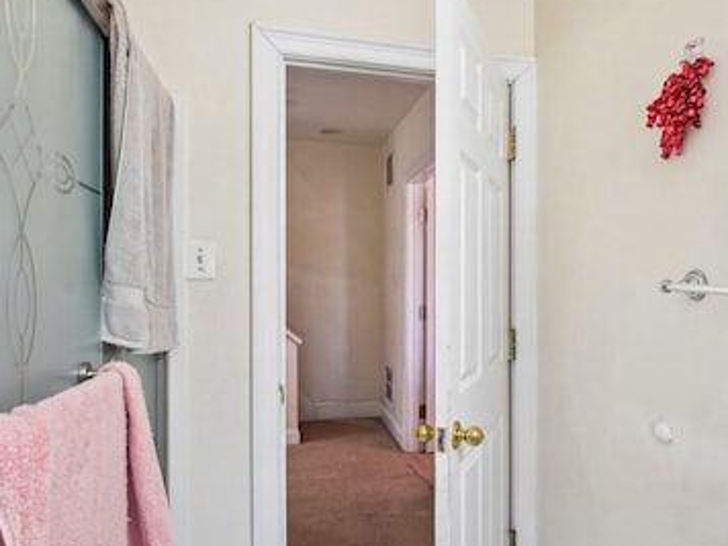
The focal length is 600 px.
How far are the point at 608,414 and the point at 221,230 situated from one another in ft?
4.08

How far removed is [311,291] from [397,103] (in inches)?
76.5

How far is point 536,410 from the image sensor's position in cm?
196

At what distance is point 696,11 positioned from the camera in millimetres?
1202

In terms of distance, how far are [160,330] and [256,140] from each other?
2.08ft

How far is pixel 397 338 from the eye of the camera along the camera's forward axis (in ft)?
15.6

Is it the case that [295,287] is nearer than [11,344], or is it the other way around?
[11,344]

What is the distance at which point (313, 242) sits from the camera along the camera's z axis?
5.33 m

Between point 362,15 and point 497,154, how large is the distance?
24.3 inches

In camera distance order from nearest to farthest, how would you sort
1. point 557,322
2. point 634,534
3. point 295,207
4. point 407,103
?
point 634,534 → point 557,322 → point 407,103 → point 295,207

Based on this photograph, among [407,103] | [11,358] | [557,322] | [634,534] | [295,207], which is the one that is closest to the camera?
[11,358]

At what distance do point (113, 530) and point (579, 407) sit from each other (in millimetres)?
1219

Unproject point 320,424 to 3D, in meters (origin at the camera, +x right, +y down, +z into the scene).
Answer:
(-0.34, 1.28, 5.13)

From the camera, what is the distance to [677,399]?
124cm

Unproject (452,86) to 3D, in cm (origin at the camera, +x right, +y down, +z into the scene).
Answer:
(20, -41, 132)

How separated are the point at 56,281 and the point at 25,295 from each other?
5.2 inches

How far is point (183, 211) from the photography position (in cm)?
188

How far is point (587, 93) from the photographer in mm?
1656

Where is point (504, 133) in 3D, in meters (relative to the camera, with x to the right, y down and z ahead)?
(0.47, -0.46, 1.95)

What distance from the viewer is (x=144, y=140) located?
144 centimetres

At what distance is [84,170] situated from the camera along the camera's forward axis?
1.36 meters

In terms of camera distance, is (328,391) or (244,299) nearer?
(244,299)

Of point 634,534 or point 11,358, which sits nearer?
point 11,358
